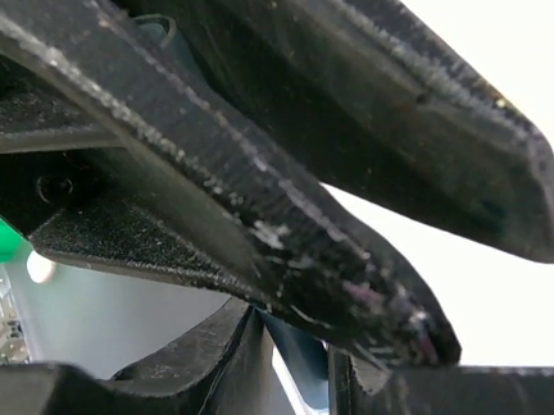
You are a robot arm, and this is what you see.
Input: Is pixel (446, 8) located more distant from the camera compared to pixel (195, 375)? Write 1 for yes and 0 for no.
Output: 1
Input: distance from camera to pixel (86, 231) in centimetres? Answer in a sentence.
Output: I'd say 8.6 cm.
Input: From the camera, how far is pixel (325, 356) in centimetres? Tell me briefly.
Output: Depth: 8.0 cm.
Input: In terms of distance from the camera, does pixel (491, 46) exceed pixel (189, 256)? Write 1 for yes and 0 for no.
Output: 1
